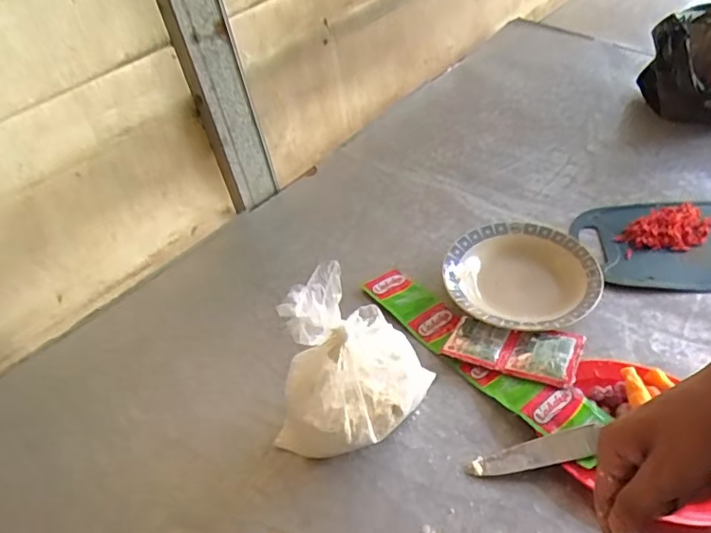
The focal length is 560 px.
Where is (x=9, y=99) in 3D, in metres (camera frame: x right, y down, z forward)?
(-0.368, -0.180, 0.648)

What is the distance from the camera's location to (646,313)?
68.7 centimetres

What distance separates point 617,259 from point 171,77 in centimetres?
65.5

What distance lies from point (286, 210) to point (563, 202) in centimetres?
44.4

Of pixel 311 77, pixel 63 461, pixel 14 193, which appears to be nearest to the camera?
pixel 63 461

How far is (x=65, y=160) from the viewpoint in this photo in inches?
28.57

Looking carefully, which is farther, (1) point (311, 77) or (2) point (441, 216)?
(1) point (311, 77)

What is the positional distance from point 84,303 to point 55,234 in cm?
11.3

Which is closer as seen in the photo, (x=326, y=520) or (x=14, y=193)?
(x=326, y=520)

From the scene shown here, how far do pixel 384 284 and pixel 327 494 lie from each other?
0.296 metres

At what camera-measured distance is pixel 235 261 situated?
0.818 metres

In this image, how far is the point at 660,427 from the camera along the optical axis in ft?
1.078

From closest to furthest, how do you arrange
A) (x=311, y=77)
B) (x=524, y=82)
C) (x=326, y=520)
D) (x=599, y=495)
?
(x=599, y=495) < (x=326, y=520) < (x=311, y=77) < (x=524, y=82)

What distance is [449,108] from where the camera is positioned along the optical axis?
110.7cm

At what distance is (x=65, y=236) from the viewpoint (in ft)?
2.509

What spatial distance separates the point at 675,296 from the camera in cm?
70.0

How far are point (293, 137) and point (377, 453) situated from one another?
1.964 ft

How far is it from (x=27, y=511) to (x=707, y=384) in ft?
2.003

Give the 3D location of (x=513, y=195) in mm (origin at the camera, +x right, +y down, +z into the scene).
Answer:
(260, -116, 897)

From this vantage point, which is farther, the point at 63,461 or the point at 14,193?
the point at 14,193

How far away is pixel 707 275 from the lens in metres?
0.716

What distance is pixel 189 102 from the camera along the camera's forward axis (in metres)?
0.801

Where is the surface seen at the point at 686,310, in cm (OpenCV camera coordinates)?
(43.0, 5.7, 68.4)
